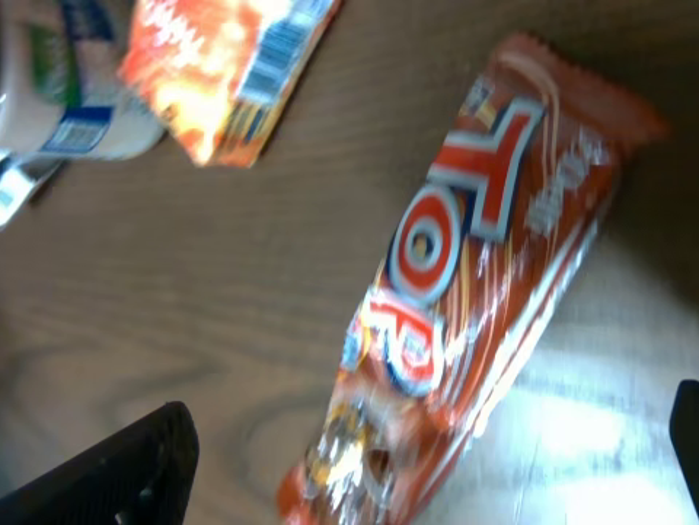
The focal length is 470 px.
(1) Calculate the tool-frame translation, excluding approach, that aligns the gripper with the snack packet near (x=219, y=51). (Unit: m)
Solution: Left by 0.060 metres, up by 0.070 metres
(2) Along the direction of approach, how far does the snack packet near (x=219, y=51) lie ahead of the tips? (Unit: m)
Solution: ~0.081 metres
